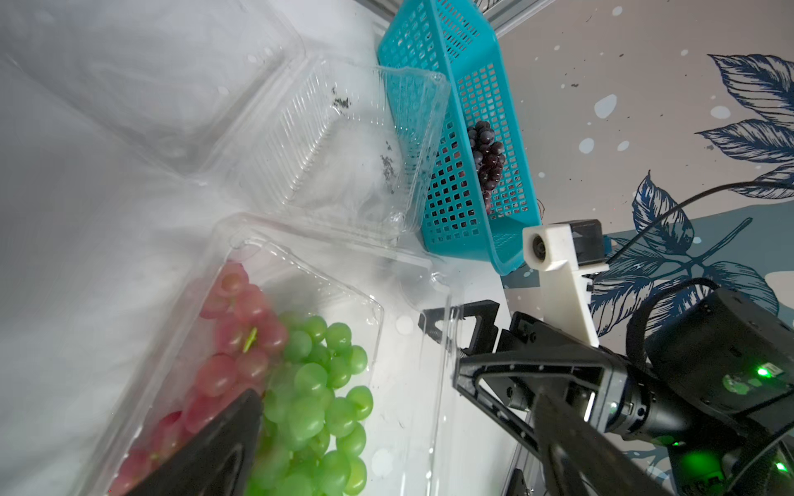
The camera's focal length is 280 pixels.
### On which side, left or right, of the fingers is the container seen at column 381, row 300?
The container seen at column 381, row 300 is positioned to the gripper's left.

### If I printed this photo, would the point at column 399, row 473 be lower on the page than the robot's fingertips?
Yes.

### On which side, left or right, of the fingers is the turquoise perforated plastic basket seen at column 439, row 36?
The turquoise perforated plastic basket seen at column 439, row 36 is positioned to the gripper's right.

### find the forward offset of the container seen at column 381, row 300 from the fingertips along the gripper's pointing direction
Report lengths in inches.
The fingertips would draw even with the container seen at column 381, row 300 after a forward move of 7.3 in.

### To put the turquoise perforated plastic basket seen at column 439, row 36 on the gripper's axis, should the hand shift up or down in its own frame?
In the gripper frame, the vertical direction toward the turquoise perforated plastic basket seen at column 439, row 36 is up.

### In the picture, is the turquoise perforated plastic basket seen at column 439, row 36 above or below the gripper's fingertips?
In the picture, the turquoise perforated plastic basket seen at column 439, row 36 is above the gripper's fingertips.

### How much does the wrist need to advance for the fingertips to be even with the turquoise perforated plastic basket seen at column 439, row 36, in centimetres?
In the pointing direction, the distance still to close between the jaws and the turquoise perforated plastic basket seen at column 439, row 36 is 28.7 cm.

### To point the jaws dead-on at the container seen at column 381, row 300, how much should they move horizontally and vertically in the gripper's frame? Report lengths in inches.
To center the container seen at column 381, row 300 on the tool axis, the gripper moves 0.6 in to the left and 4.1 in down.

